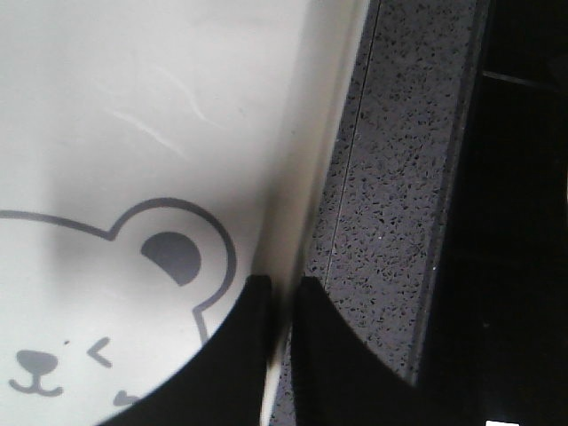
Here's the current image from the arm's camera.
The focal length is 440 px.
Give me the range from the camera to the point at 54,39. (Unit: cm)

~12.9 centimetres

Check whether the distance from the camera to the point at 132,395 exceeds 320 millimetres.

no

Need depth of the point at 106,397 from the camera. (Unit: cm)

~13.7 centimetres

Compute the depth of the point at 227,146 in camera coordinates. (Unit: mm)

~135 millimetres

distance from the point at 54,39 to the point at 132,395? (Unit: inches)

~4.3 inches

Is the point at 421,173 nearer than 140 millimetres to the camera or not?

no

